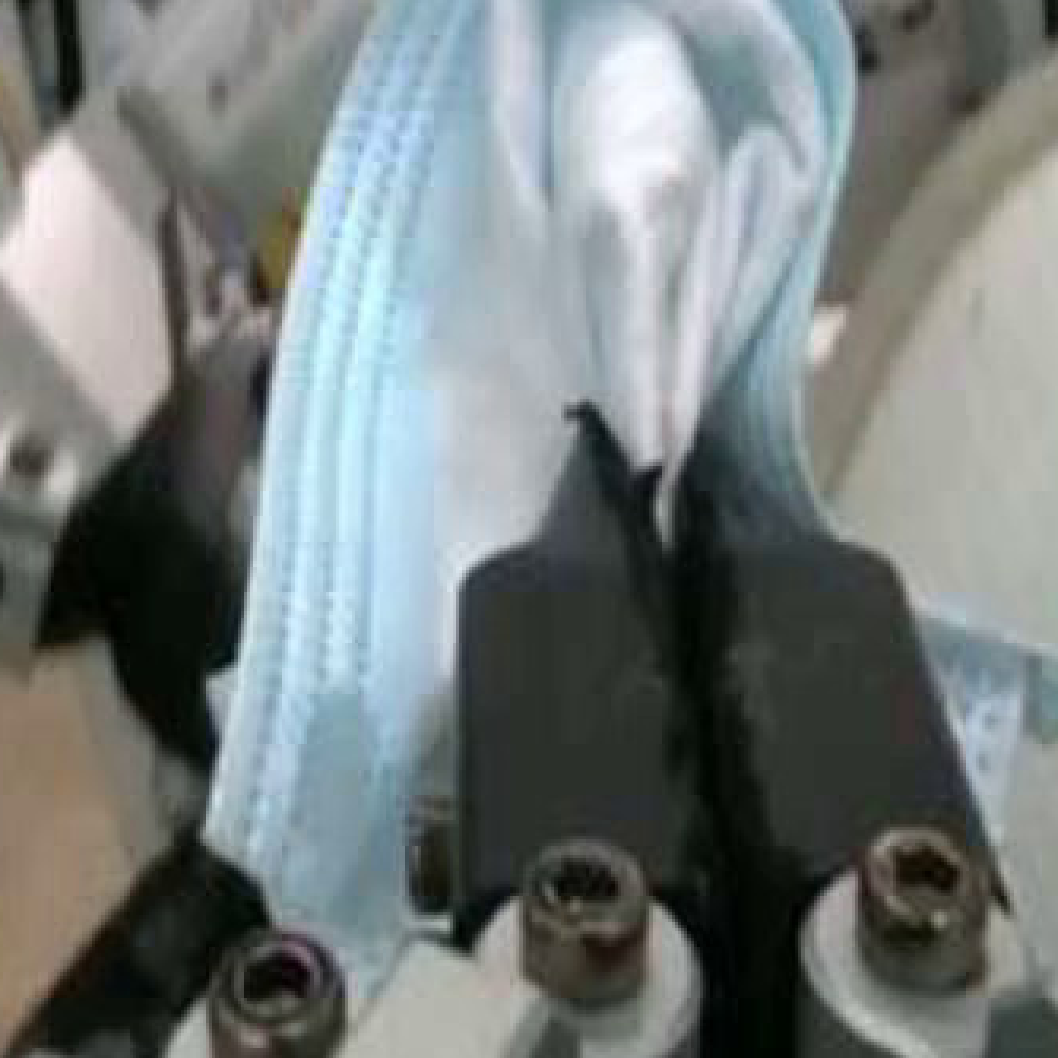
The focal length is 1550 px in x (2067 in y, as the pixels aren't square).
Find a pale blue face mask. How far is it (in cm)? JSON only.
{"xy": [587, 131], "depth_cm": 13.1}
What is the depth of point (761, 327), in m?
0.133
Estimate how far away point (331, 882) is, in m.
0.133
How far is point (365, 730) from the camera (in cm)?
13.3
